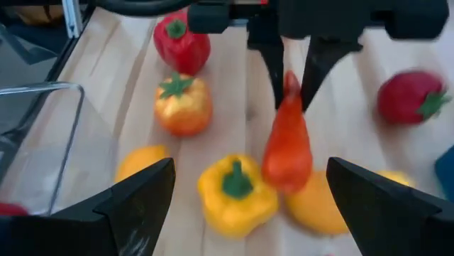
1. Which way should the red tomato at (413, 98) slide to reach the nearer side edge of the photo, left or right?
right
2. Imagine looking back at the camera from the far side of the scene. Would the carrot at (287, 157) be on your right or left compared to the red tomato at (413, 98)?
right
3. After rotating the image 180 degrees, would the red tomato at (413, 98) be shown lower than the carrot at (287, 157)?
yes
